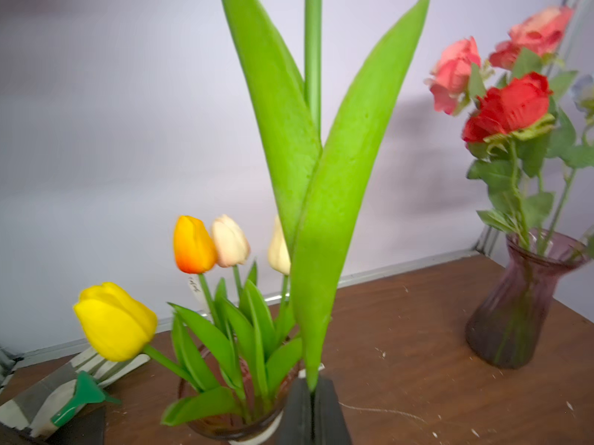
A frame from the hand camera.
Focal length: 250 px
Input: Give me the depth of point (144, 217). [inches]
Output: 18.5 inches from the camera.
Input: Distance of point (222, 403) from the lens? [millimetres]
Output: Roughly 185 millimetres.
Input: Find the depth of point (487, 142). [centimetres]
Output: Around 31.7 centimetres.
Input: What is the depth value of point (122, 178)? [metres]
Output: I'd say 0.434 metres.
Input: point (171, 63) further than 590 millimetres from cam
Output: No
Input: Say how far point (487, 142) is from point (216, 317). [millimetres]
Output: Close to 373 millimetres.
